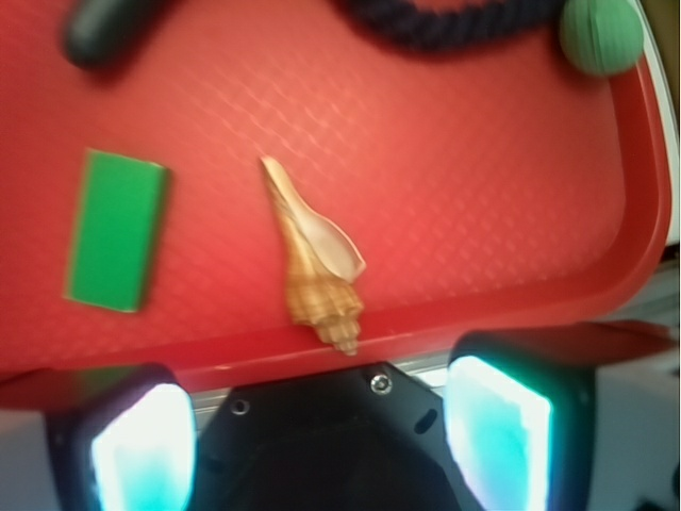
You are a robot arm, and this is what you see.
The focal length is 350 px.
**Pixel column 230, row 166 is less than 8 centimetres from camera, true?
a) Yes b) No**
b

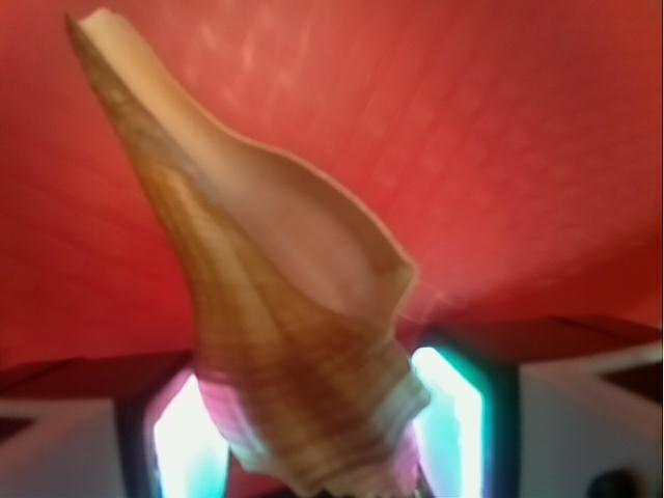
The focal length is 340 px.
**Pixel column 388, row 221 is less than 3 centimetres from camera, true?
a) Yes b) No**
b

